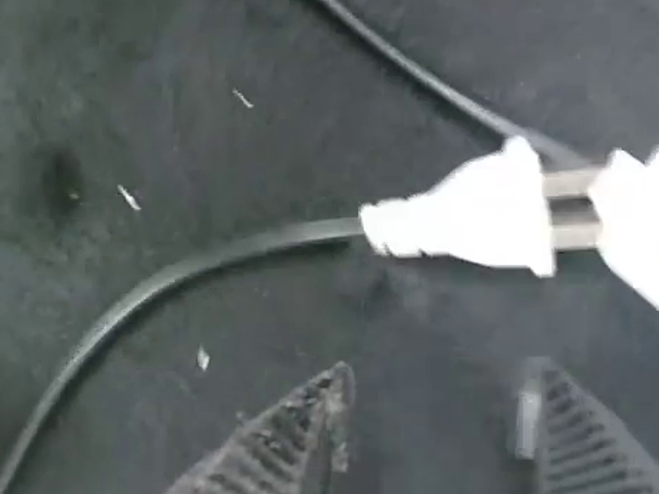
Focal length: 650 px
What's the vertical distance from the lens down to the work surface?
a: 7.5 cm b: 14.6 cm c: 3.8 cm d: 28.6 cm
b
